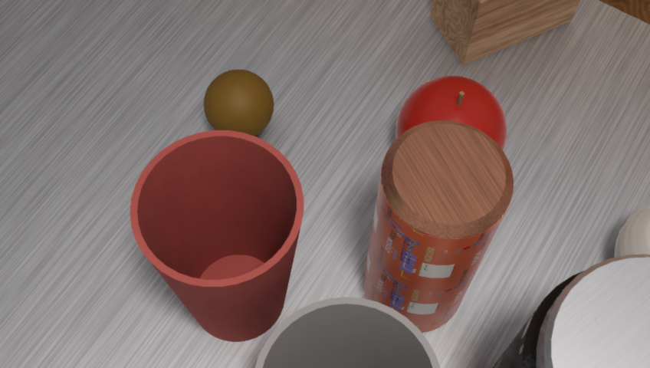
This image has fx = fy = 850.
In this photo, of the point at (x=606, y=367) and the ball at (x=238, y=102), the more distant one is the ball at (x=238, y=102).
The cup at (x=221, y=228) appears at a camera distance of 432 mm.
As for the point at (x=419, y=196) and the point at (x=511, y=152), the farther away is the point at (x=511, y=152).
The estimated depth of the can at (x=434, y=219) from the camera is 326 mm.
